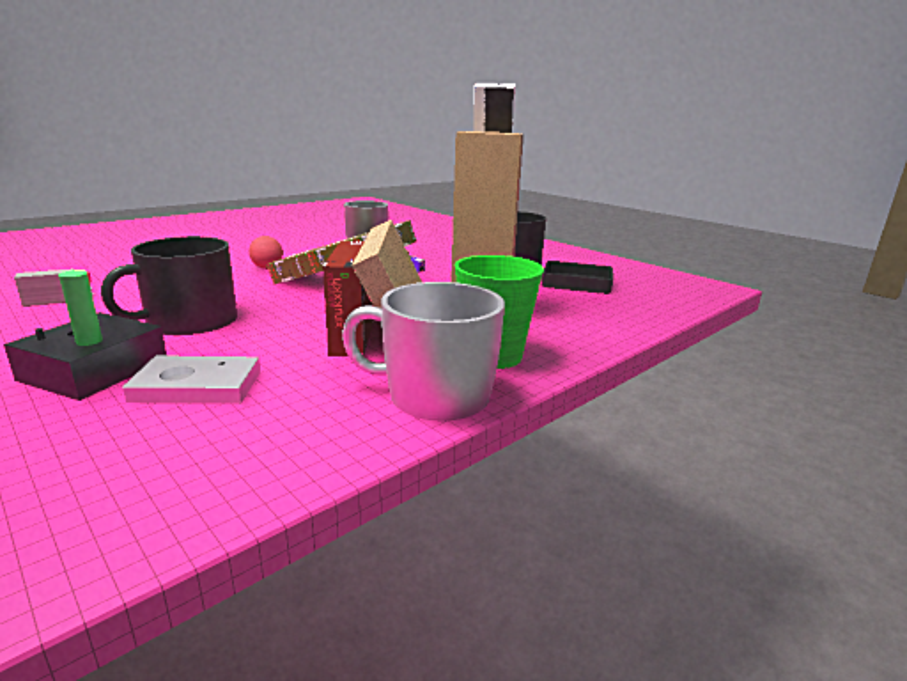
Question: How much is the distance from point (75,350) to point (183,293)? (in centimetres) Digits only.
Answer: 12.0

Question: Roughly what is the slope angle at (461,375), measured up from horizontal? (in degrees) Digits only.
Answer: 86

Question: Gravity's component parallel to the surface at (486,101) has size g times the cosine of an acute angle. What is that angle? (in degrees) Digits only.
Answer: 13

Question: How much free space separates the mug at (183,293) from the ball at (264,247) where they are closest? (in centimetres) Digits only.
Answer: 13.4

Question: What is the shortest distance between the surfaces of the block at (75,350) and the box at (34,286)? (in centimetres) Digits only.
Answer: 15.0

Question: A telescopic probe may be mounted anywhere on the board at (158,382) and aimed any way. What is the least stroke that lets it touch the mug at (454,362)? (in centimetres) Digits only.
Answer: 8.2

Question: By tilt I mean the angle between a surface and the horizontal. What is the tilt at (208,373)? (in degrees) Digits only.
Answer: 0

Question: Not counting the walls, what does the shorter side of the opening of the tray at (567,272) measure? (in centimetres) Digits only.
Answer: 6.5

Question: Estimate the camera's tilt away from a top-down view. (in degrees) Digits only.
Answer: 67

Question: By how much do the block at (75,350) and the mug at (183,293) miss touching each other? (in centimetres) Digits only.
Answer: 0.8

